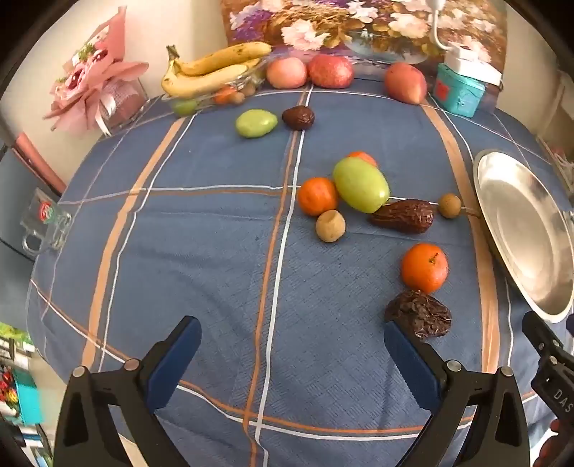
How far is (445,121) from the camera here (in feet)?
0.78

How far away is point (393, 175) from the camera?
196 mm

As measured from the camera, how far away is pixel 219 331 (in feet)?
0.47

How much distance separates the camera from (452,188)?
0.19 m

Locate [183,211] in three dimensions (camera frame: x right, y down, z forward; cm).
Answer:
(-9.6, -3.7, 17.9)

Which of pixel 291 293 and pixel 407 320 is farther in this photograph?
pixel 291 293

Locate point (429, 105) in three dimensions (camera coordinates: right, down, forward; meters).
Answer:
(0.237, -0.248, 0.256)

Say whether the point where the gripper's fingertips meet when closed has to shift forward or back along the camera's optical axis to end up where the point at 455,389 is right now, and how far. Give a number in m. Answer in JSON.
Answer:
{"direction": "back", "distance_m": 0.083}

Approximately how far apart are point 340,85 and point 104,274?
1.272 feet

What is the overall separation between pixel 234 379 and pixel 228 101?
1.123 ft

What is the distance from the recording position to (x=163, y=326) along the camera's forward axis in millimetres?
144

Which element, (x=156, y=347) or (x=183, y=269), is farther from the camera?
(x=183, y=269)

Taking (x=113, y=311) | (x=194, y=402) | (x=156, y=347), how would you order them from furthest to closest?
(x=113, y=311)
(x=194, y=402)
(x=156, y=347)

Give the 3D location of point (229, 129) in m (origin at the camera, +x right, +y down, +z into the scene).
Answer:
(-0.070, -0.142, 0.220)

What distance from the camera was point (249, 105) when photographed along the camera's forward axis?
0.798ft

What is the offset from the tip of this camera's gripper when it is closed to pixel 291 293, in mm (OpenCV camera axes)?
(1, -5, 25)

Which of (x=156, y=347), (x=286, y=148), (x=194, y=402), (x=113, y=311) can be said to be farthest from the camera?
(x=286, y=148)

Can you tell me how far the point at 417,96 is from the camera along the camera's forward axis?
0.24 meters

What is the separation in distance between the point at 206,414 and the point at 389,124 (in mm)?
352

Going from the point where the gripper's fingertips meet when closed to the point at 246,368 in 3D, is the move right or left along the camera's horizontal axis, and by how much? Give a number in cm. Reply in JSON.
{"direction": "left", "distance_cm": 3.0}

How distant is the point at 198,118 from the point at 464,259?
13.72 inches

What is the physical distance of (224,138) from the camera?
8.40 inches

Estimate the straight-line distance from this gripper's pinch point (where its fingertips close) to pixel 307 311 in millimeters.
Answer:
25

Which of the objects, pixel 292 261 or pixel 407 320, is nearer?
pixel 407 320

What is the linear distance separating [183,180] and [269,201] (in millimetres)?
94

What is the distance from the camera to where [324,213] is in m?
0.17

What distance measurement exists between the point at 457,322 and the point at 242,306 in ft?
0.60
